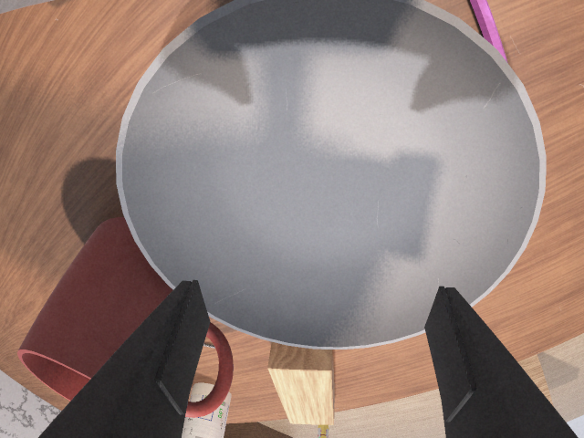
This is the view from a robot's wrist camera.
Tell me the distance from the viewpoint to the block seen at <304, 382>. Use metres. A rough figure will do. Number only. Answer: 0.24
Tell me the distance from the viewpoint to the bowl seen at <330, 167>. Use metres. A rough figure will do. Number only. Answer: 0.15
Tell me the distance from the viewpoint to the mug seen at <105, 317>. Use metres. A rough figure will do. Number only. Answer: 0.14
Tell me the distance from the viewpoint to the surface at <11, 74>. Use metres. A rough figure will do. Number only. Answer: 0.14
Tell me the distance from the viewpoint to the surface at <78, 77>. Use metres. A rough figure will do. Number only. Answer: 0.14
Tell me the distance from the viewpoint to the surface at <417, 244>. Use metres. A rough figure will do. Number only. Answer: 0.17
